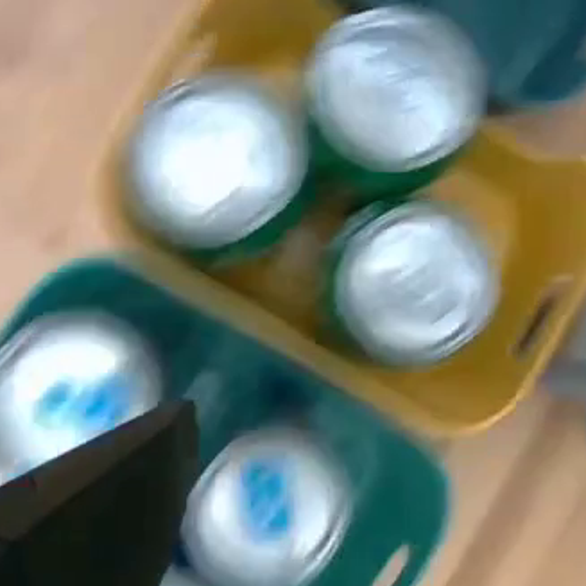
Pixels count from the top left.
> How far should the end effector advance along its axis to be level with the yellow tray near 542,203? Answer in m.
0.211
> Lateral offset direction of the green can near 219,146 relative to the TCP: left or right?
left
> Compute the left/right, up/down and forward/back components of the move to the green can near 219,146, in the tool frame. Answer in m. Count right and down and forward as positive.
-0.054, -0.046, 0.108
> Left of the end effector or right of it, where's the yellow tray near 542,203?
right
